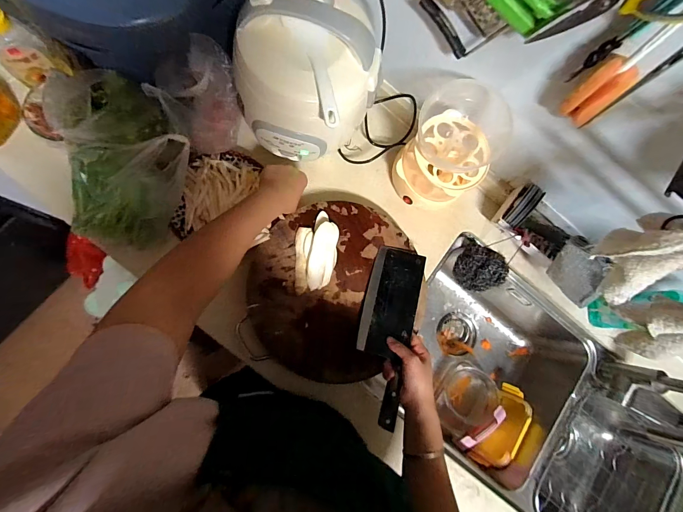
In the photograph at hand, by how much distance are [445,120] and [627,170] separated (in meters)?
0.281

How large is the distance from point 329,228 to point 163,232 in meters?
0.282

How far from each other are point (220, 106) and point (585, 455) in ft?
3.660

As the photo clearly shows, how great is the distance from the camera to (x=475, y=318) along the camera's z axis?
34.50 inches

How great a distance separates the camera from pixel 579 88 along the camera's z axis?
421 mm

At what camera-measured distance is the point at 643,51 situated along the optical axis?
354mm

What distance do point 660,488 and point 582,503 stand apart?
158 mm

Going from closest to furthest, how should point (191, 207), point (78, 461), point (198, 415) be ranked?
point (78, 461) < point (198, 415) < point (191, 207)

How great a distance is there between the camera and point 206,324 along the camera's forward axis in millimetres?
584

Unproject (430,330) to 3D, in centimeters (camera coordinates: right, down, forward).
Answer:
(23.3, 19.6, 86.3)

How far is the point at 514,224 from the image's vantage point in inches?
24.37

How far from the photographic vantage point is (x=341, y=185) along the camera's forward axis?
0.687 meters

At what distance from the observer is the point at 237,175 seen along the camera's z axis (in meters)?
0.580

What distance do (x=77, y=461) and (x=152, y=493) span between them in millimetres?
53

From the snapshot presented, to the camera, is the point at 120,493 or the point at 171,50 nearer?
the point at 120,493

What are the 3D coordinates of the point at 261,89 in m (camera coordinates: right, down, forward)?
(-0.119, -0.246, 0.485)

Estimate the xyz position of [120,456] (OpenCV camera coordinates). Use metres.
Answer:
(-0.141, 0.128, 0.209)

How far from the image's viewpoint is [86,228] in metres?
0.525

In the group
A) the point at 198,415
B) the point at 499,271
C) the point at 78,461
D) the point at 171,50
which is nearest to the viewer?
the point at 78,461

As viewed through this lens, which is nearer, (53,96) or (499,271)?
(53,96)

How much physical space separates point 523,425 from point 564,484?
0.740 ft

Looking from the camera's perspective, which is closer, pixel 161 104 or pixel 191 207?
pixel 161 104

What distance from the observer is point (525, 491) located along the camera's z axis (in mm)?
656
